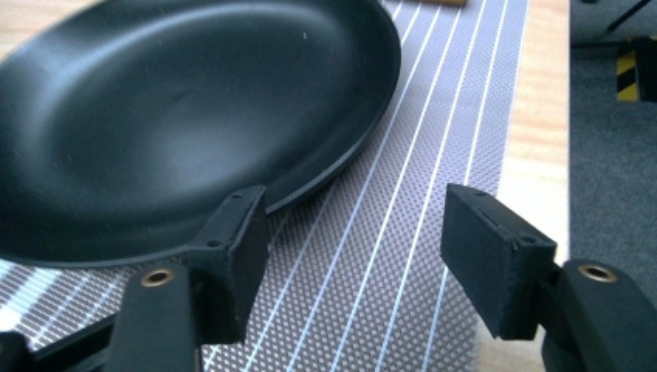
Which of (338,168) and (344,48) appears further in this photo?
(344,48)

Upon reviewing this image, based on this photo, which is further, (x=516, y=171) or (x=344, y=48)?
(x=344, y=48)

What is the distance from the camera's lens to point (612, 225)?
2.582 feet

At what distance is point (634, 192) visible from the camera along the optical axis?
0.829 meters

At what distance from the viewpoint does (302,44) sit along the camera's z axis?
0.656 ft

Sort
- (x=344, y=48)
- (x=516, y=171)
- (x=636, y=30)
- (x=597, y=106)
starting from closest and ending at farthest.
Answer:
1. (x=516, y=171)
2. (x=344, y=48)
3. (x=597, y=106)
4. (x=636, y=30)

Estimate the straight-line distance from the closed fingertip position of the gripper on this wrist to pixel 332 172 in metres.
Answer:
0.016

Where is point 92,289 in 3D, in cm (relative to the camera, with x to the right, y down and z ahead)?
(-9.5, 4.2, 13.4)

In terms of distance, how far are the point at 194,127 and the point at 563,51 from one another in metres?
0.206

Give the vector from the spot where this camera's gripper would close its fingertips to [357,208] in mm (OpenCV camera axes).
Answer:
(4, 3, 31)

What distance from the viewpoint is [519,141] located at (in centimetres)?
15.5

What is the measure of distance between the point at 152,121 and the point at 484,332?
0.180m

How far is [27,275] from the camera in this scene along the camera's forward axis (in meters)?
0.139

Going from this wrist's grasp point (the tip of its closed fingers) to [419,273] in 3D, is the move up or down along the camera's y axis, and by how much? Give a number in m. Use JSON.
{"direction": "down", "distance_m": 0.026}

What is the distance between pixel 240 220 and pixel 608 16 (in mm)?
1734

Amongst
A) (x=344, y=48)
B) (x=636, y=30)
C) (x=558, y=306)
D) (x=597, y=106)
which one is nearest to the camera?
(x=558, y=306)

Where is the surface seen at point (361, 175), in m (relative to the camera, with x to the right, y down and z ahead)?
(0.015, -0.004, 0.153)

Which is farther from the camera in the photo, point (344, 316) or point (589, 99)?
point (589, 99)

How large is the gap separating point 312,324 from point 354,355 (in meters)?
0.017

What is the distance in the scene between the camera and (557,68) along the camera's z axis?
0.180m

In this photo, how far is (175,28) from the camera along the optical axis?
219 millimetres

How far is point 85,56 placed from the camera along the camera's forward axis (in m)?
0.201

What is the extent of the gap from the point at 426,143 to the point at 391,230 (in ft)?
0.162

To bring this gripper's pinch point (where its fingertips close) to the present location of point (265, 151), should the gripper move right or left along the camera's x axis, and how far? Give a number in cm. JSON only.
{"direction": "left", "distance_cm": 3.8}

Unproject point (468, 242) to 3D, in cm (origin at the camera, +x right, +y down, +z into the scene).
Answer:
(3.5, 1.4, 8.3)

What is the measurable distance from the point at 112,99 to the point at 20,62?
0.050 metres

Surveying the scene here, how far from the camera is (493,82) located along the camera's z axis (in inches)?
6.96
